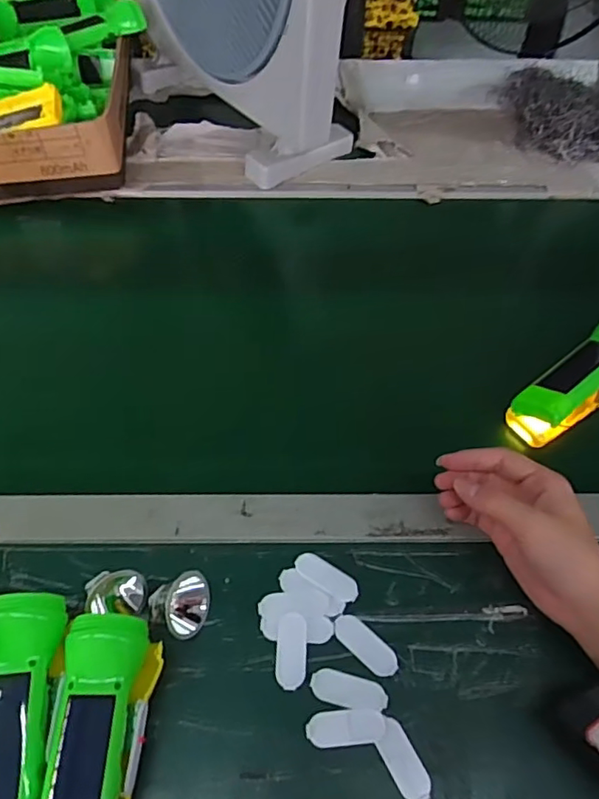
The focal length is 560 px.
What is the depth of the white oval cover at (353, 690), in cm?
37.6
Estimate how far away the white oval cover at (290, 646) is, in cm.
38.9
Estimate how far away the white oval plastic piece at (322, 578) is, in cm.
41.6
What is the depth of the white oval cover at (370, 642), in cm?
39.3
